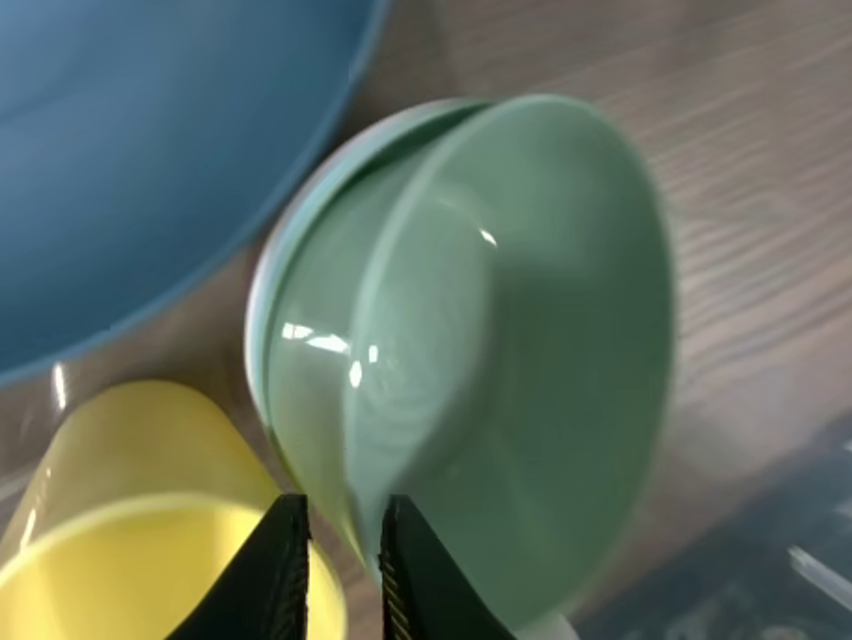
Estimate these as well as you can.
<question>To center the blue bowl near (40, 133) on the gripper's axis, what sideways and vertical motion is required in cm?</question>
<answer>Left 8.5 cm and up 4.3 cm</answer>
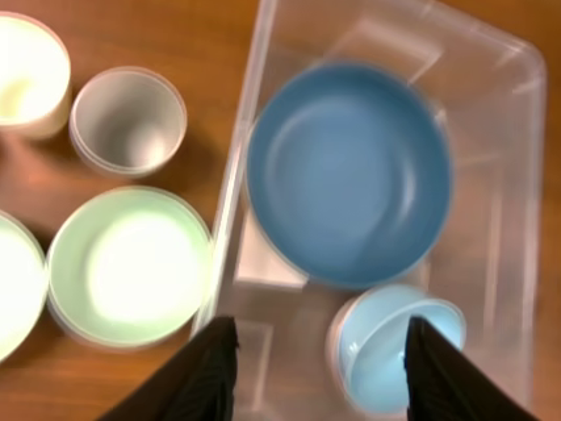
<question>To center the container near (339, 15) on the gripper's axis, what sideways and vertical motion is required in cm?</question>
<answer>Right 1.3 cm and up 4.2 cm</answer>
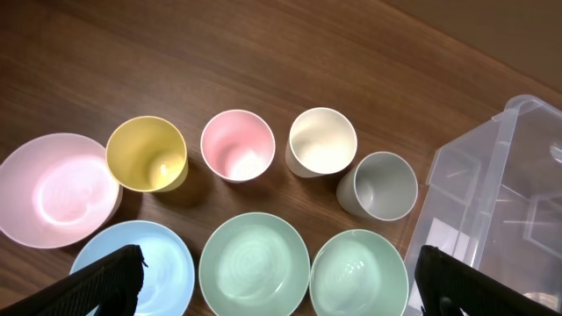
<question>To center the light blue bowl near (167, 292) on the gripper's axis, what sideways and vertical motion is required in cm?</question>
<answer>Left 13.1 cm and down 20.9 cm</answer>
